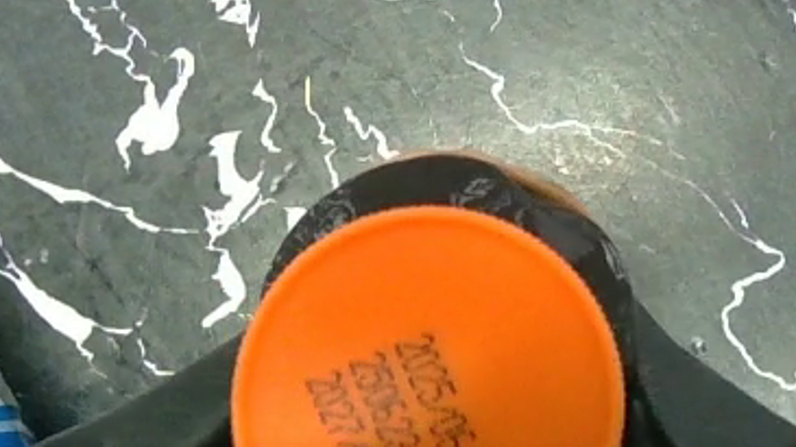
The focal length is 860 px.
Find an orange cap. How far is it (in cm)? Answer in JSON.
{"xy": [428, 382], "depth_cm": 7.3}
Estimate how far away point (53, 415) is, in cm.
15.6
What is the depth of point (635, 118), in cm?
16.2
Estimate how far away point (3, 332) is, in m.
0.157
